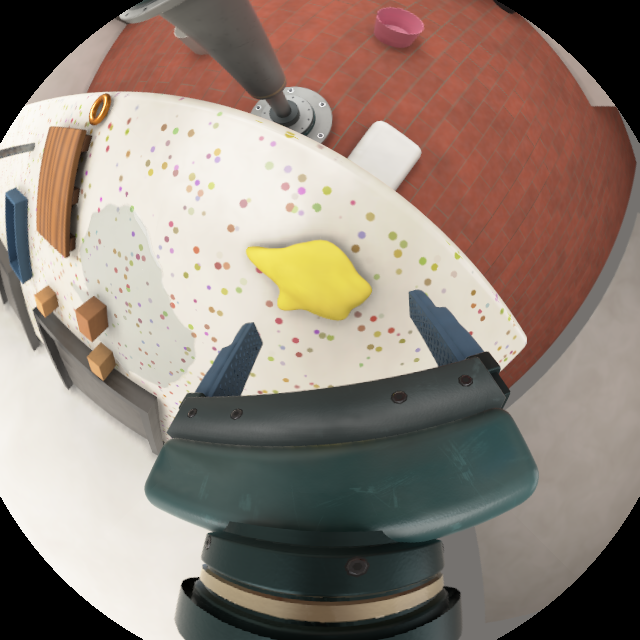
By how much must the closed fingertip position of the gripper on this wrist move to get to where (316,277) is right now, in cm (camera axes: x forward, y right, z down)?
(3.8, -1.1, -3.6)

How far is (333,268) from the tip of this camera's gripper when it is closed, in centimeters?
5.8

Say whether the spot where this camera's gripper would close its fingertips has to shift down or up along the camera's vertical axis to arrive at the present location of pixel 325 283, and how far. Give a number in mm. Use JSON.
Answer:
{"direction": "up", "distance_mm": 31}

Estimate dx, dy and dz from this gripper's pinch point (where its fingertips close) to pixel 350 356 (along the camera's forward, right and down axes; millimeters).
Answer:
(112, 30, 45)

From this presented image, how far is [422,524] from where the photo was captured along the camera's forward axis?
25 mm

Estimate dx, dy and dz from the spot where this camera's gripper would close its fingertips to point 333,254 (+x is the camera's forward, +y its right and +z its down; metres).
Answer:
(0.033, 0.004, -0.056)

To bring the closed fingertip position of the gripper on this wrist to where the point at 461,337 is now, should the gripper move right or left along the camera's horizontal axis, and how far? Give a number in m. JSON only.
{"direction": "right", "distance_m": 0.056}

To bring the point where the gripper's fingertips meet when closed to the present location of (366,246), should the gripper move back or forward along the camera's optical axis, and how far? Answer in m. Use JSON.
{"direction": "forward", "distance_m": 0.041}

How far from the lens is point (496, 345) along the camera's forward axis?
0.250 meters

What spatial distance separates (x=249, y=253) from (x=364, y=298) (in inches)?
4.58

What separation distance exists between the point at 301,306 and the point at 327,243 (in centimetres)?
6.3

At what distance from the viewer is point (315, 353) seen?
264mm

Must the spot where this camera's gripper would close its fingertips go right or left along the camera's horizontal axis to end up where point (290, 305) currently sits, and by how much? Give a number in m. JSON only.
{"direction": "left", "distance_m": 0.035}

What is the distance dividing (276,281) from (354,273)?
0.236ft

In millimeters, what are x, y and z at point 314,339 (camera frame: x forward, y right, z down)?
(253, -6, 22)

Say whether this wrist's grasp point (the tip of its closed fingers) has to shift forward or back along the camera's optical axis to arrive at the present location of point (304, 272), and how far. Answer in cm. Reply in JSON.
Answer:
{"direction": "forward", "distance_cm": 3.5}

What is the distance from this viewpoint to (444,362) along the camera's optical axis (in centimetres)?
9.1

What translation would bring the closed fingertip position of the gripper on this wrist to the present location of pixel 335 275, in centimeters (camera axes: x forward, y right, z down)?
(3.9, 0.6, -3.9)

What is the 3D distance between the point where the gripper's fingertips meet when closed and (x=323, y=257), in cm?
6.2

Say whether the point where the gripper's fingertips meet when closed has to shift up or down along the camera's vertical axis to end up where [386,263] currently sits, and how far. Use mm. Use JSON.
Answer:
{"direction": "up", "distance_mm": 54}
